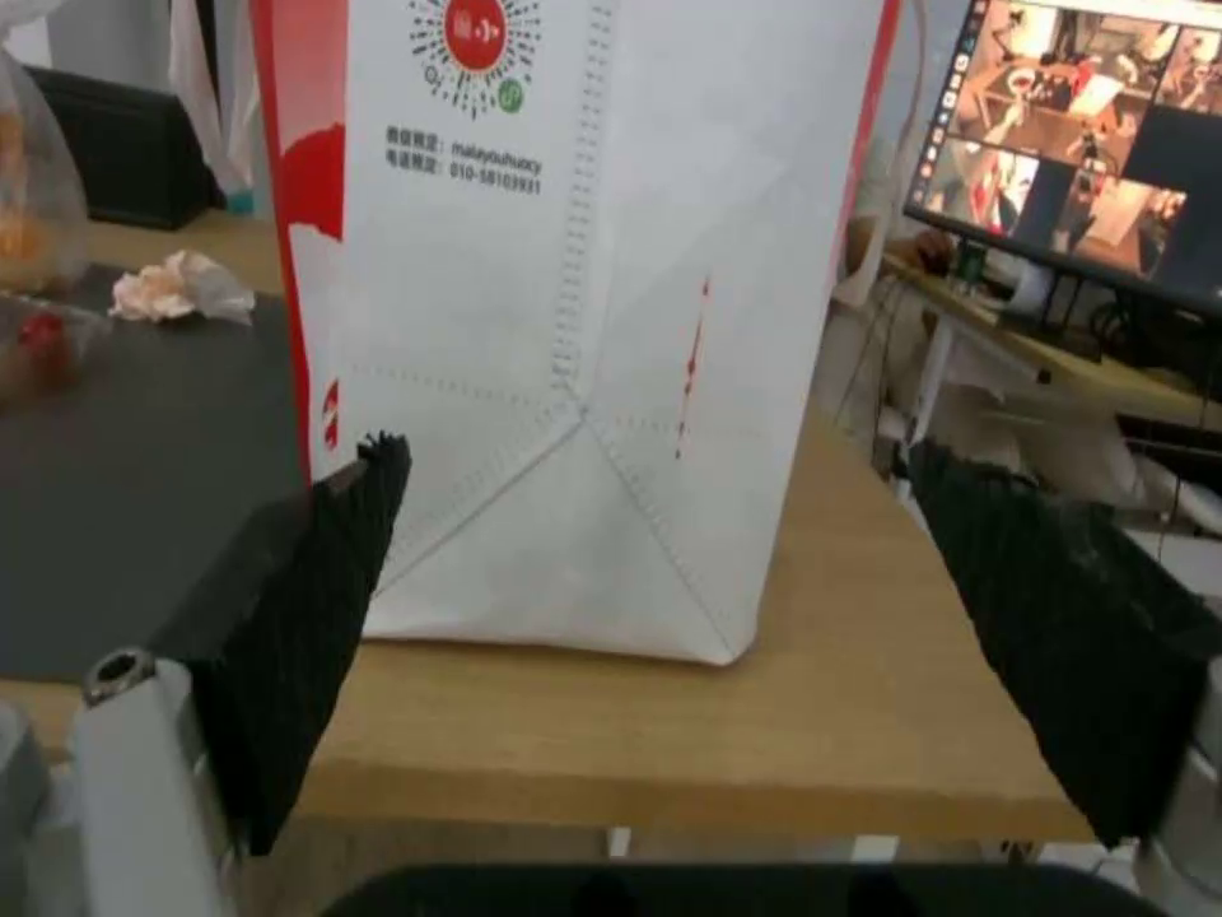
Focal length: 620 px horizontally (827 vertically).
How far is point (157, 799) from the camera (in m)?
0.060
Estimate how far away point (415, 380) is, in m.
0.249
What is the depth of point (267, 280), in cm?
61.4
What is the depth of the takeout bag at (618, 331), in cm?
25.7
